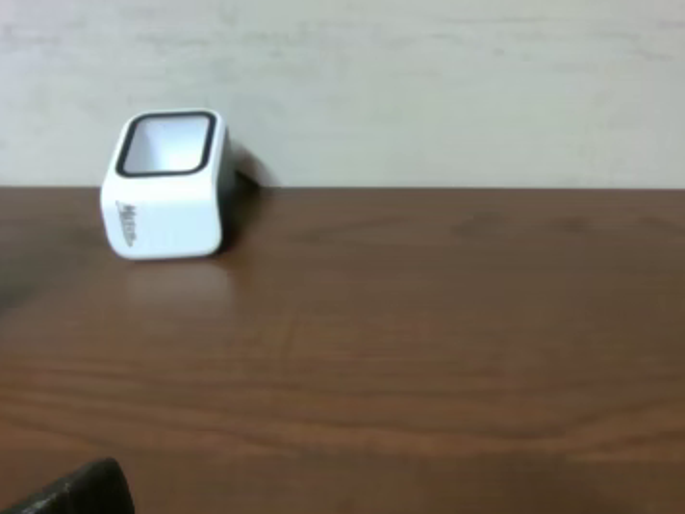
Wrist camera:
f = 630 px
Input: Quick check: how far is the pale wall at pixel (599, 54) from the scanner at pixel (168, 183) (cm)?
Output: 36.9 centimetres
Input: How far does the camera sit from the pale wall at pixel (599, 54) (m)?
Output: 0.517 metres
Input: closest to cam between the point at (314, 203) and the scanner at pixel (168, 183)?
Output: The scanner at pixel (168, 183)
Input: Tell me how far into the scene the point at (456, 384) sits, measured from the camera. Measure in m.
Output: 0.356 metres
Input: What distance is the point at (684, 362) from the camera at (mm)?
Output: 349 millimetres
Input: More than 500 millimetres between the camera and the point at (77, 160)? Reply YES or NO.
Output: YES
